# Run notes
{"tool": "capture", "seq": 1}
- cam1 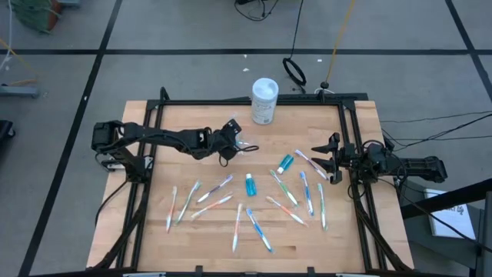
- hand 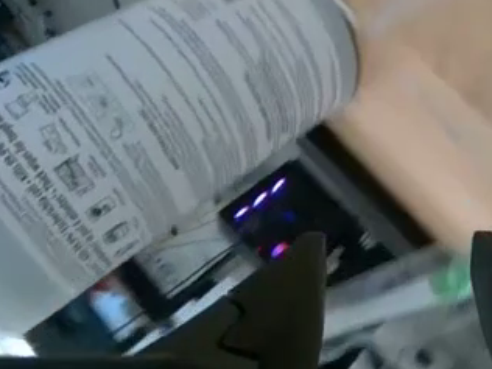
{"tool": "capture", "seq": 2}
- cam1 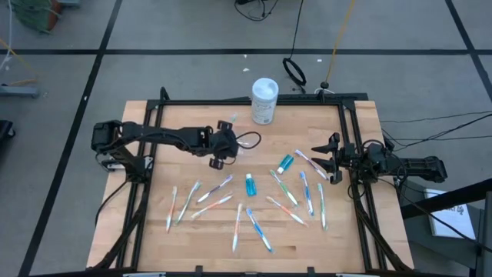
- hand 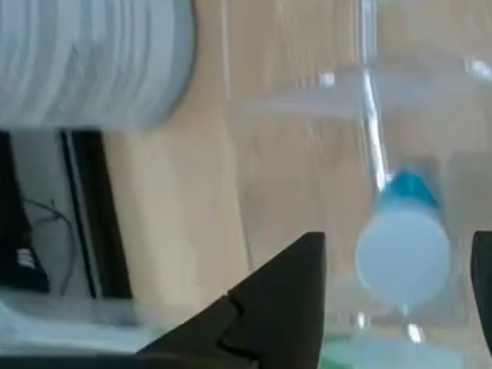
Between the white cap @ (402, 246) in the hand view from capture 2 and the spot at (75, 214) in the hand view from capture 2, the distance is 27.5 centimetres.
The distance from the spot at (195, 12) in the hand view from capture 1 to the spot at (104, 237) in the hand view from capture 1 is 10.7 centimetres.
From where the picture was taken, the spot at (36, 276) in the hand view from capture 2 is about 231.5 centimetres away.
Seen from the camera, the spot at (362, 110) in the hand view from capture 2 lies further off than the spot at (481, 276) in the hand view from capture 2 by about 12.4 centimetres.
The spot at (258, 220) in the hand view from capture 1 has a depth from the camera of 248.1 centimetres.
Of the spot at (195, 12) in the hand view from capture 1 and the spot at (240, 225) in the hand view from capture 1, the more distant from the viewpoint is the spot at (240, 225) in the hand view from capture 1.
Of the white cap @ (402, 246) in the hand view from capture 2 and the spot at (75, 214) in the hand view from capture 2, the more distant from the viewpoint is the spot at (75, 214) in the hand view from capture 2.
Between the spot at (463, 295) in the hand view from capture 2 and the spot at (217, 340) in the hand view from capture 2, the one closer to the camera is the spot at (217, 340) in the hand view from capture 2.
